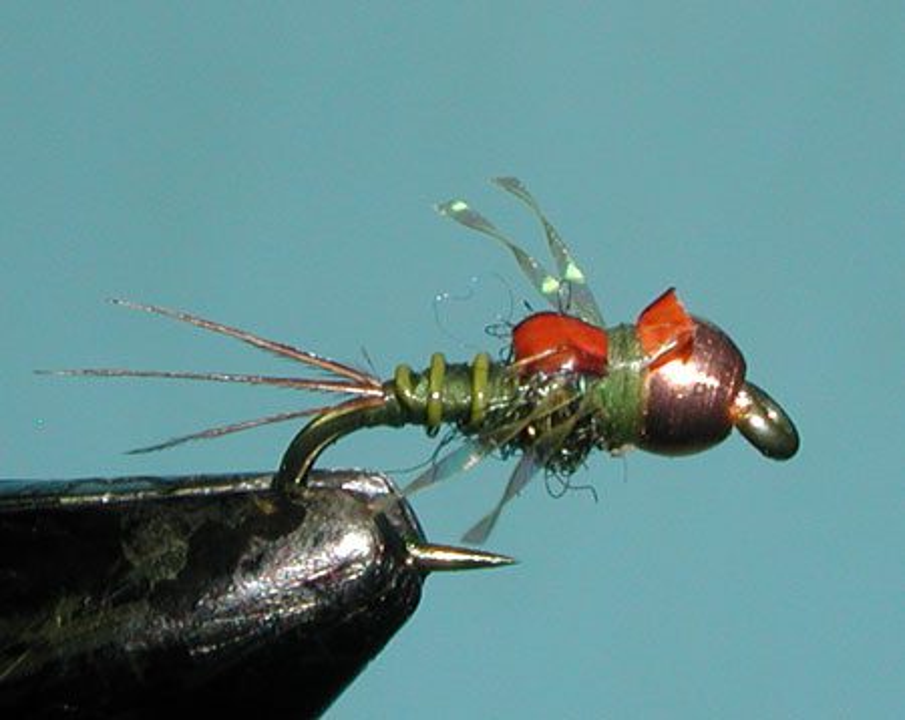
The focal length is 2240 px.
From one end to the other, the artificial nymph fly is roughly 1.2 cm.
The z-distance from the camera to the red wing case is 4.0 cm.
